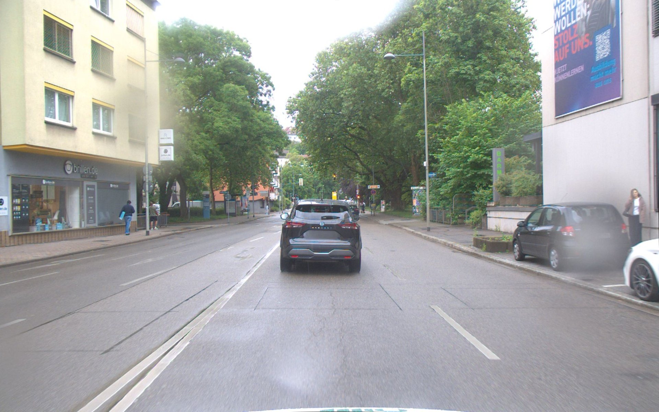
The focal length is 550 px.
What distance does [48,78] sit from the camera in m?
22.9

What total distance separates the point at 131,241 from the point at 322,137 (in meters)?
37.8

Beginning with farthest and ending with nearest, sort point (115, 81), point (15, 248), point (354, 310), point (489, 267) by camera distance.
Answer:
point (115, 81) → point (15, 248) → point (489, 267) → point (354, 310)

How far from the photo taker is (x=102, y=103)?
27272 mm

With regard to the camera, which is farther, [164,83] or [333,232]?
[164,83]

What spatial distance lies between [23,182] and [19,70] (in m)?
4.27

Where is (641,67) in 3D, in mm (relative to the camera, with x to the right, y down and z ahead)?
(8769, -3669, 15844)

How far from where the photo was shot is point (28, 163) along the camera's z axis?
75.9 ft

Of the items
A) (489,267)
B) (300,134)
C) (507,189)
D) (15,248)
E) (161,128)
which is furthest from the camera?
(300,134)

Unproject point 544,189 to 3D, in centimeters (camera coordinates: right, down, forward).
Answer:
(822, -48, 2167)

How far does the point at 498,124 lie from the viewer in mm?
39621

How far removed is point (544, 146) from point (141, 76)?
22.2 metres

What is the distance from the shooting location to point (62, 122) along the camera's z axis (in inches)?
951

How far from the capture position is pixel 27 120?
21599 millimetres

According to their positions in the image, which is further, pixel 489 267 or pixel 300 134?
pixel 300 134

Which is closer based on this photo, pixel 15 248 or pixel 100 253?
pixel 100 253

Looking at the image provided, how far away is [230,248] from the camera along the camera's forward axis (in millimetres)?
18613

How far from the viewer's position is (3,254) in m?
19.1

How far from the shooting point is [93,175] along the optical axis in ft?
91.8

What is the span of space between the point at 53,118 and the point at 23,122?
7.10ft

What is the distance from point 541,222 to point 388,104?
4901 cm

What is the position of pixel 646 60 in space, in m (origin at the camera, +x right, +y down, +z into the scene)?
(8.80, -3.81, 15.66)

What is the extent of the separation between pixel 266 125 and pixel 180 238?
79.0 ft
